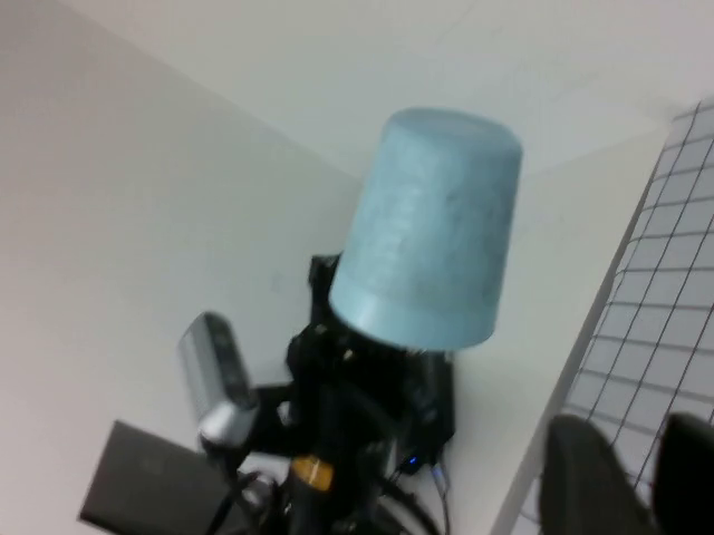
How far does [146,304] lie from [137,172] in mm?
240

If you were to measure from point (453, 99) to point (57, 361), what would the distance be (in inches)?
29.60

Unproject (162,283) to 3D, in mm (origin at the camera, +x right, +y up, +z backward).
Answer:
(-325, -14, -1184)

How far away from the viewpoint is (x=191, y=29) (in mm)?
1139

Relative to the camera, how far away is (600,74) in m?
0.805

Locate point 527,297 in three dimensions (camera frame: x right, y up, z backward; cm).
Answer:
(24.3, -2.9, -91.5)

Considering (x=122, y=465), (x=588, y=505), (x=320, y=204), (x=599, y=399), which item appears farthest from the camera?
(x=320, y=204)

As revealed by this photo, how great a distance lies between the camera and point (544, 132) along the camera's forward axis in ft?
3.187

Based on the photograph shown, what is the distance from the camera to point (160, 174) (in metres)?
1.224

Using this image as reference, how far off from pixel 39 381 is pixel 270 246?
458mm

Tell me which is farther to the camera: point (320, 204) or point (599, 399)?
point (320, 204)

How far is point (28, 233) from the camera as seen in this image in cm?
111.4

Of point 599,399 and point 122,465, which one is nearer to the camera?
point 599,399

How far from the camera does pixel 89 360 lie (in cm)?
112.3

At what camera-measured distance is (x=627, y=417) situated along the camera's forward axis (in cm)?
63.1

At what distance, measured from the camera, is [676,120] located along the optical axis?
791 mm

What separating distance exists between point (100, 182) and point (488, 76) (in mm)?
680

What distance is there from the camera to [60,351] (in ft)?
3.634

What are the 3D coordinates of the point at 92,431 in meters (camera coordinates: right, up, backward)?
(-0.420, -0.257, -1.115)

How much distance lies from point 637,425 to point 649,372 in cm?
5.1

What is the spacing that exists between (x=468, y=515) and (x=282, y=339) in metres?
0.565

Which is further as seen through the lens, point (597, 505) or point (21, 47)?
point (21, 47)

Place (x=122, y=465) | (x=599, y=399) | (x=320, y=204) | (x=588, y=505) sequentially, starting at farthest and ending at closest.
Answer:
(x=320, y=204)
(x=122, y=465)
(x=599, y=399)
(x=588, y=505)
